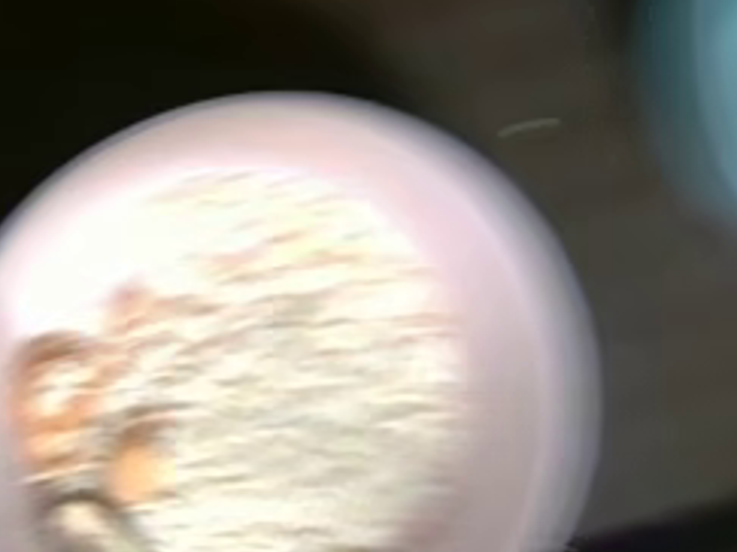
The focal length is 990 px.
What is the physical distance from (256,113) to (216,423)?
0.233 feet

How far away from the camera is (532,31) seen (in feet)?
0.788

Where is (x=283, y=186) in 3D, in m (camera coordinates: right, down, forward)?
(-0.018, -0.018, 0.203)

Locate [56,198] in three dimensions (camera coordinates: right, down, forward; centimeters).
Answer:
(-5.4, -1.4, 16.5)

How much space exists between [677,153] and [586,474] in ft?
0.264

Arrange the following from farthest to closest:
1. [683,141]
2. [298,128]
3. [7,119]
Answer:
[683,141]
[7,119]
[298,128]

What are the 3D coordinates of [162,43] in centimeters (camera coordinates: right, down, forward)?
(-4.5, -5.1, 21.4)

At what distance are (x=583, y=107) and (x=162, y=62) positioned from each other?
100 mm

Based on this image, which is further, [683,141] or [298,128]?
[683,141]

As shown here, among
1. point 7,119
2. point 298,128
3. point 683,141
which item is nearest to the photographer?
point 298,128

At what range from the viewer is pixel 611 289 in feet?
0.830

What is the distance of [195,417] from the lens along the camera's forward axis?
0.691 ft

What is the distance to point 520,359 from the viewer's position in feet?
0.692

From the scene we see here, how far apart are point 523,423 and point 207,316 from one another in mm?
70

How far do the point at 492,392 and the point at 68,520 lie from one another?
0.094 m

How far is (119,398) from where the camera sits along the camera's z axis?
0.673 ft

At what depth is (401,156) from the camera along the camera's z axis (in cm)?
18.8

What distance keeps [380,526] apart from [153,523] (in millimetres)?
51

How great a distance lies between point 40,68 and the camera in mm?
206

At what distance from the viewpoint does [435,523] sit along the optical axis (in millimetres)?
216

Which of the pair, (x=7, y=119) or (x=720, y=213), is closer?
(x=7, y=119)

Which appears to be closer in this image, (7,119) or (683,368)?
(7,119)

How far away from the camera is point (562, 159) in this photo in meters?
0.246
